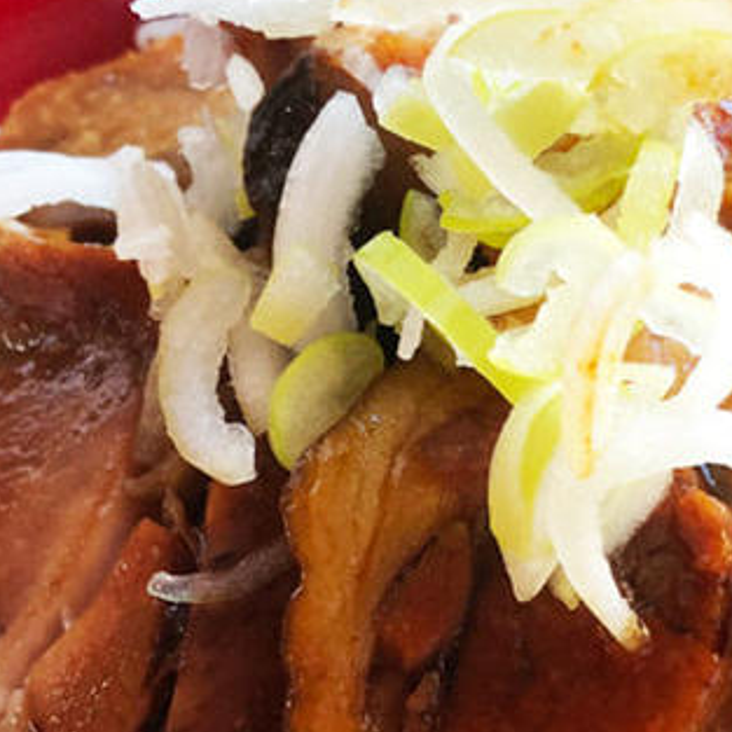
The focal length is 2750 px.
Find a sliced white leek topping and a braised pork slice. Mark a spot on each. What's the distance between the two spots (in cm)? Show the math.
Sliced white leek topping: at (319, 225), depth: about 22.3 cm
Braised pork slice: at (52, 641), depth: about 23.6 cm
Difference across the image: about 4.2 cm
Depth difference = 23.6 - 22.3 = 1.3 cm
Straight-line distance = sqrt(difference across the image^2 + depth difference^2) = sqrt(4.2^2 + 1.3^2) = 4.4 cm
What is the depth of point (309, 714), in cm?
21.8
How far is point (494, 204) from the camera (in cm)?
21.8
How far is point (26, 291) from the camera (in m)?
0.246
